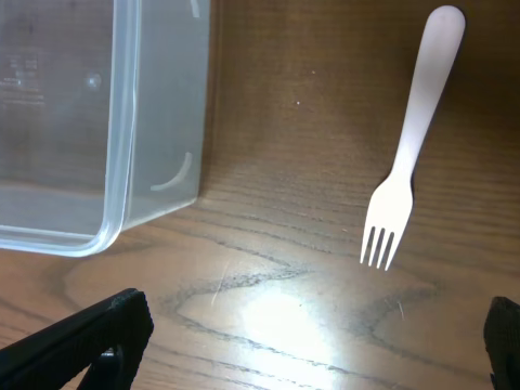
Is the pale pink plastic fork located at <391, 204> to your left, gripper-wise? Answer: no
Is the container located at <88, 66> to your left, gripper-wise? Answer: yes
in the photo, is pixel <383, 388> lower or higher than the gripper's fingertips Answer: In the photo, pixel <383, 388> appears lower than the gripper's fingertips.
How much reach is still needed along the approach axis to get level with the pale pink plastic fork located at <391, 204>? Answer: 12.6 centimeters from the fingertips.
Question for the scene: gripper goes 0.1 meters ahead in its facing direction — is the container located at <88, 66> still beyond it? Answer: yes
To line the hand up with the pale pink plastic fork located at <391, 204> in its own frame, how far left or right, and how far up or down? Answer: Go 4.9 centimeters to the right and 2.6 centimeters down.
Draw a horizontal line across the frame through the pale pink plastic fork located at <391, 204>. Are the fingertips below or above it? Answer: In the frame, the fingertips are below the pale pink plastic fork located at <391, 204>.
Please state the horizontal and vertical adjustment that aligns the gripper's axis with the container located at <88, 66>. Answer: To line the gripper up with the container located at <88, 66> in its own frame, it should move 15.7 centimeters to the left and 5.1 centimeters up.
